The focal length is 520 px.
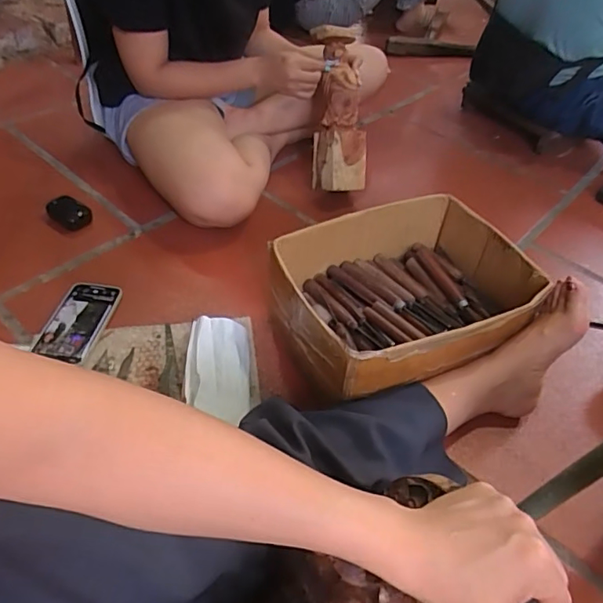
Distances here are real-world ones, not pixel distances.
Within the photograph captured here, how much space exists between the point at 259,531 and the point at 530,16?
3.747 ft

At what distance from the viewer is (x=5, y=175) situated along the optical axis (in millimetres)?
1004

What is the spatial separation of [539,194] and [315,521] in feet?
3.196

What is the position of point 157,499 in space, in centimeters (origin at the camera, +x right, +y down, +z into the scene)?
(-7.8, 10.7, 29.1)

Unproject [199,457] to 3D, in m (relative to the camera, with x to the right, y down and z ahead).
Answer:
(-0.056, 0.085, 0.293)

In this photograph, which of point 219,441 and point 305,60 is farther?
point 305,60

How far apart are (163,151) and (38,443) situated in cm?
72.1

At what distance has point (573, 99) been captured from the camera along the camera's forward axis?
1051 mm

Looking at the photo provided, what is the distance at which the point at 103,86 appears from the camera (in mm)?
1051

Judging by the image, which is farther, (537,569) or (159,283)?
(159,283)

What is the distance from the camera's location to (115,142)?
1.030 meters

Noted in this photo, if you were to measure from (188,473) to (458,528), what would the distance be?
0.549 ft

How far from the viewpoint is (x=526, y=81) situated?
1.118 m

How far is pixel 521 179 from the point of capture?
1.117 meters

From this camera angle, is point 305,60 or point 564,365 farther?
point 305,60

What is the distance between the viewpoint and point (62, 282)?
81.7 centimetres

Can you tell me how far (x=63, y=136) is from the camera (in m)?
1.079

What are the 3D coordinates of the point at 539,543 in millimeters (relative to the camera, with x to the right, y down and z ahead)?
(139, 141, 311)

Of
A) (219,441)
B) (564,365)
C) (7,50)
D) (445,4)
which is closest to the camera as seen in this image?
(219,441)

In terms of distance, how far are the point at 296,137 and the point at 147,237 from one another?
427 mm

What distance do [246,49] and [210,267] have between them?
1.566 feet

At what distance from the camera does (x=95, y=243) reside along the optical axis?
0.885 m

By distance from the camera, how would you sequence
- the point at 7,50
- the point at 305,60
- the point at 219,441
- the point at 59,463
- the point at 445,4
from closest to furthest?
the point at 59,463 → the point at 219,441 → the point at 305,60 → the point at 7,50 → the point at 445,4
